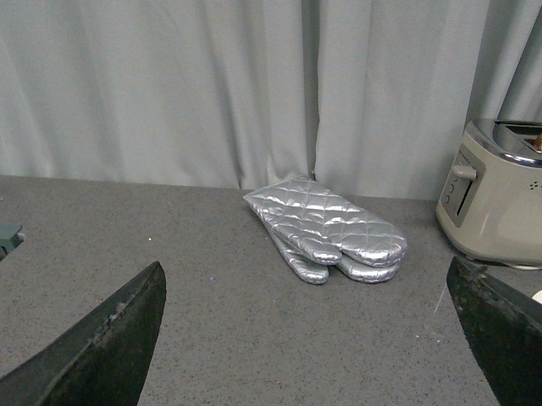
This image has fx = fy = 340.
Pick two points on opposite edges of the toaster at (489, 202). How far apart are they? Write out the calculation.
True size ≈ 22.8 cm
Edge pixels: (489, 119), (489, 260)
Size in pixels = 260 - 119 = 141 px
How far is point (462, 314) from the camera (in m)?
0.09
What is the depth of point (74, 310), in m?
0.43
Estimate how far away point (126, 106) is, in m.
0.63
